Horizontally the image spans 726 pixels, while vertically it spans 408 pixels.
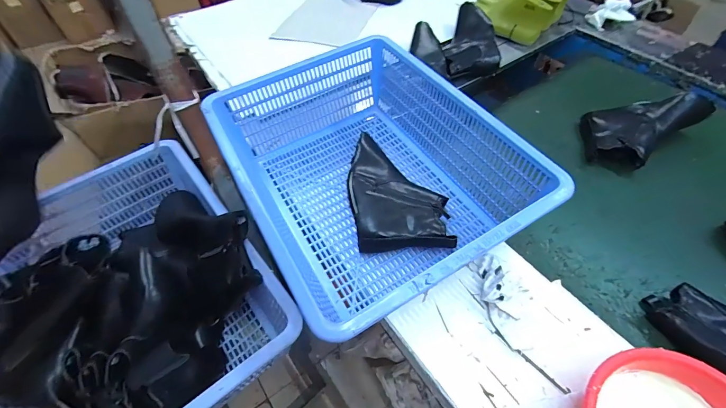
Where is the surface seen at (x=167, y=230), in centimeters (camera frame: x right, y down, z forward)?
(-31.7, 4.2, 54.6)

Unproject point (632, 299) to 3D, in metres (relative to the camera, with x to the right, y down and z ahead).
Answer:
(0.424, 0.151, 0.531)

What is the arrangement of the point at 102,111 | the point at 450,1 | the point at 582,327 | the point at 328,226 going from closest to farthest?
1. the point at 582,327
2. the point at 328,226
3. the point at 450,1
4. the point at 102,111

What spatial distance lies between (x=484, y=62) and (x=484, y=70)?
23mm

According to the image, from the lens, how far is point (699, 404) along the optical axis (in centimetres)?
38.4

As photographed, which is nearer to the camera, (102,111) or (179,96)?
(179,96)

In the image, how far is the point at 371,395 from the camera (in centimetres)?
109.2

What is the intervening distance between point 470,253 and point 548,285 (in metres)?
0.21

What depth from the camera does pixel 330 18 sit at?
1.01 metres

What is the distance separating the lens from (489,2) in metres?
1.00

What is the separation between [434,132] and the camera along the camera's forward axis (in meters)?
0.62

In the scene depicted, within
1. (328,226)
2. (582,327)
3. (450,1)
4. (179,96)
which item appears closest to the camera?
(179,96)

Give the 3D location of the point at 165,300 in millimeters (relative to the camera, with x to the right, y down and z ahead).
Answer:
(-300, 147, 511)

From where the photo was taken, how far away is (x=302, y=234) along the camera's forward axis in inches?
22.54

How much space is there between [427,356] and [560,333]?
0.19 meters

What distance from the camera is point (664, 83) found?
2.848 feet

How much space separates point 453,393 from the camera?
428 millimetres

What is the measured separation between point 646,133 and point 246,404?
1283mm

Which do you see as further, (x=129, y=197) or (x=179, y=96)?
(x=129, y=197)

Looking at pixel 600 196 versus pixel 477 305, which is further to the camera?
pixel 600 196

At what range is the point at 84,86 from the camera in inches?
47.94

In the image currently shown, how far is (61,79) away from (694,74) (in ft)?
6.40

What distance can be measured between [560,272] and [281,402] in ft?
3.12
